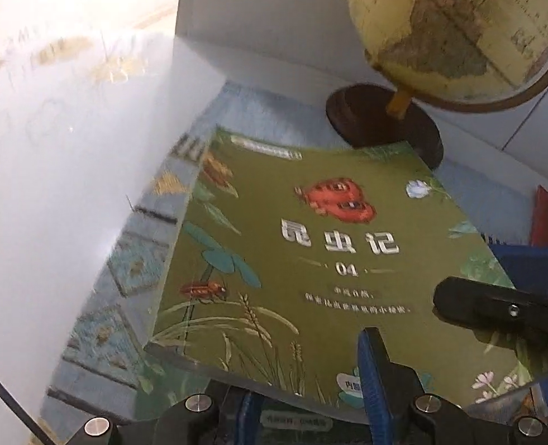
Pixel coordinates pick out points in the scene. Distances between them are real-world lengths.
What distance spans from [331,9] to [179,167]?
27.4cm

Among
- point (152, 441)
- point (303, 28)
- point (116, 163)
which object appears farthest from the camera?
point (303, 28)

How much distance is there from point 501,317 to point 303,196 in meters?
0.136

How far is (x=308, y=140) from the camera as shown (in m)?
0.304

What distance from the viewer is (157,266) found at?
0.654 ft

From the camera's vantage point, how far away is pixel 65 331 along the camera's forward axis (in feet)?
0.530

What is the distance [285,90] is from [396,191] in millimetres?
199

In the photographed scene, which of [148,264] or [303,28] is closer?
[148,264]

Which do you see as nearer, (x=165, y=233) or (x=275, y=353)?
(x=275, y=353)

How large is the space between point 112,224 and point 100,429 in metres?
0.168

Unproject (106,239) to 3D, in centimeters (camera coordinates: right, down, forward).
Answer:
(-10.9, 0.9, 20.4)

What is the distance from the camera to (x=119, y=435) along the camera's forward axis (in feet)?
0.218

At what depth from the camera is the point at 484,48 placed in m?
0.180

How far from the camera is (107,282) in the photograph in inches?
7.29

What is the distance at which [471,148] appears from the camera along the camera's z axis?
1.286 feet

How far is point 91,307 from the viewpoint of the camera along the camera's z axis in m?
0.174

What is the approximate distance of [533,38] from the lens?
16.5 centimetres

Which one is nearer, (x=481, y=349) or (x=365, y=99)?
(x=481, y=349)

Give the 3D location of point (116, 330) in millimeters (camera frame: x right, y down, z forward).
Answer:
(-89, 57, 169)

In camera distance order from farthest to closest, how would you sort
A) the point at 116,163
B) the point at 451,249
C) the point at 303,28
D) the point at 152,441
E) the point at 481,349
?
the point at 303,28 → the point at 116,163 → the point at 451,249 → the point at 481,349 → the point at 152,441

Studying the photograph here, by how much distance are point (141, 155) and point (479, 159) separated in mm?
387

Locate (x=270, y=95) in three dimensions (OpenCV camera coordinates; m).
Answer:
(-0.006, -0.132, 0.340)
